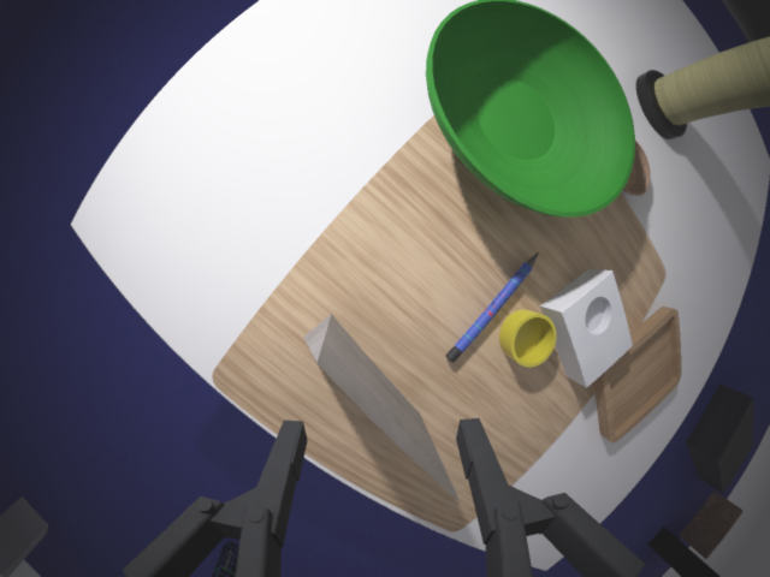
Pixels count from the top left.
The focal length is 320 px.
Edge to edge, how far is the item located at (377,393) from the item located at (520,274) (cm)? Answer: 4.6 cm
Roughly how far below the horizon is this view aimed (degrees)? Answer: 81 deg
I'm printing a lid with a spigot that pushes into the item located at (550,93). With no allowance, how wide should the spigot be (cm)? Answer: 18.0 cm
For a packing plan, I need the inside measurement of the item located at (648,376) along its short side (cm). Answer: 9.5 cm
